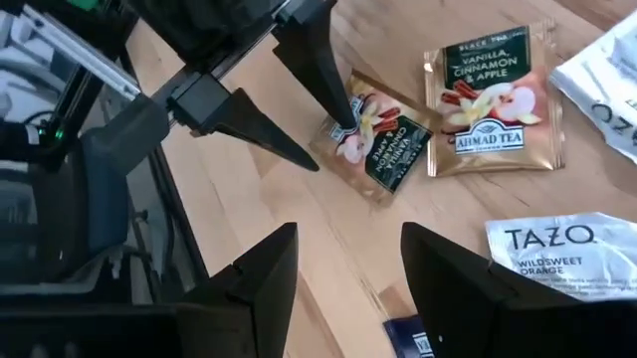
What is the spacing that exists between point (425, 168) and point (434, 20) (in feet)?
0.306

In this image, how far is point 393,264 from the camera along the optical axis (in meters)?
0.195

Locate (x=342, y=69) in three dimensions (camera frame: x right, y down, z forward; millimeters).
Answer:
(13, -81, 236)

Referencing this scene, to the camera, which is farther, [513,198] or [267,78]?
[267,78]

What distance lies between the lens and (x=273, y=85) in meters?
0.277

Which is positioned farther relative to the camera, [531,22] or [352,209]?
[352,209]

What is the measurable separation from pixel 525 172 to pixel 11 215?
1765 mm

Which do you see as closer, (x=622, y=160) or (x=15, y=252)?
(x=622, y=160)

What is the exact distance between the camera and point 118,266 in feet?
4.445

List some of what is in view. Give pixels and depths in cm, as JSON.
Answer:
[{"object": "white Tazo sachet", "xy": [571, 253], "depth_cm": 14.3}]

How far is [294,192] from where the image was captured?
0.817 feet

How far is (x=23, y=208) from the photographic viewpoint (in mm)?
1319

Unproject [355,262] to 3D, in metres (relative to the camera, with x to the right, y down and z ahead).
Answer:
(0.020, 0.054, 0.211)

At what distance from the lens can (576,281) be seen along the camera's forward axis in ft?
0.461

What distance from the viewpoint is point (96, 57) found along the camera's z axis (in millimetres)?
407

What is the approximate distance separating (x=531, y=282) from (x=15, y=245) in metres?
1.715

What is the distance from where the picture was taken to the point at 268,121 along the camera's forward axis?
18.7cm

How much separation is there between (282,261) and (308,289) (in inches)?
6.44
